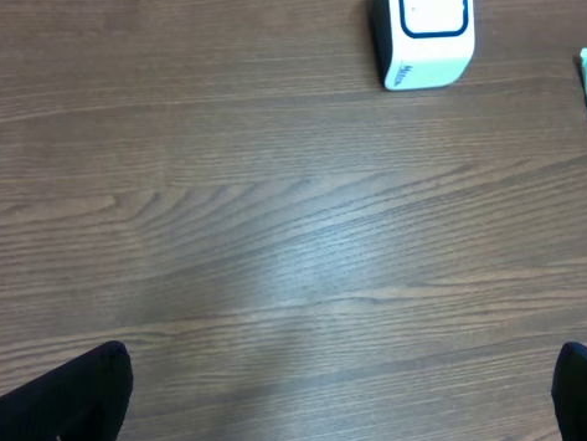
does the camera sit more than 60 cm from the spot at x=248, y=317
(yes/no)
No
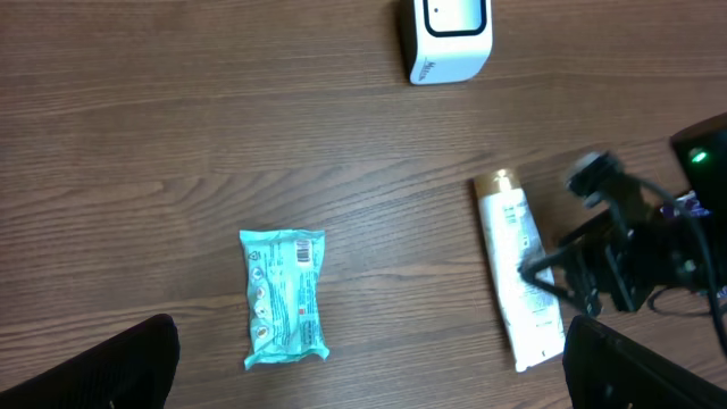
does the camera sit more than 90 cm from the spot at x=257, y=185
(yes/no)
No
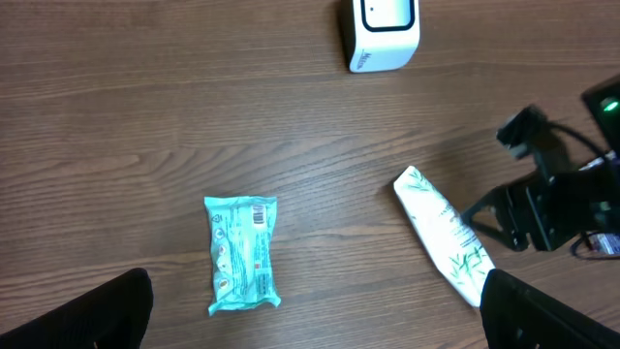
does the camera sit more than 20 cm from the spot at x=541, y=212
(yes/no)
Yes
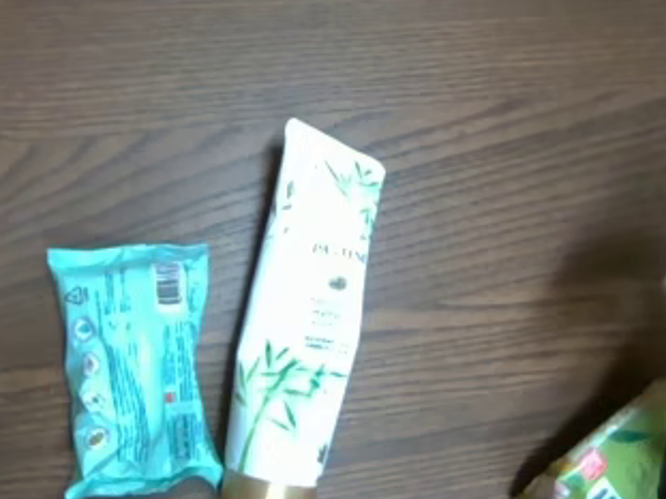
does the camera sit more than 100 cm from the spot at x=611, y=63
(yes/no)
No
